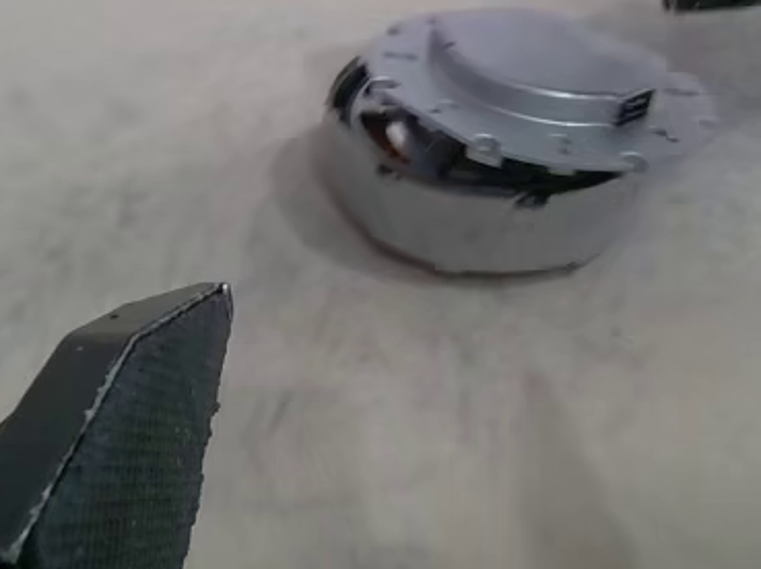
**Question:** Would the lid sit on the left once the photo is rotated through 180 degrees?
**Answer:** yes

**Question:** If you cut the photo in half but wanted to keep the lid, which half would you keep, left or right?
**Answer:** right

